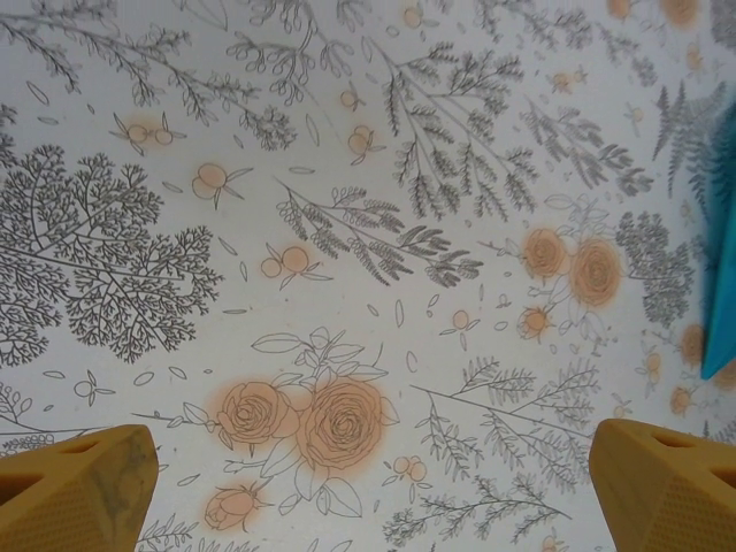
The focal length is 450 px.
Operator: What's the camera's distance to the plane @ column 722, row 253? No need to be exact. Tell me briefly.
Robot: 0.31 metres, roughly.
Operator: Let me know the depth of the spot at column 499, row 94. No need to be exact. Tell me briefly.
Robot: About 0.24 metres.
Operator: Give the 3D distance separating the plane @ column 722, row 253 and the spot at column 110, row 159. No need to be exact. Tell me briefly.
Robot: 0.37 metres
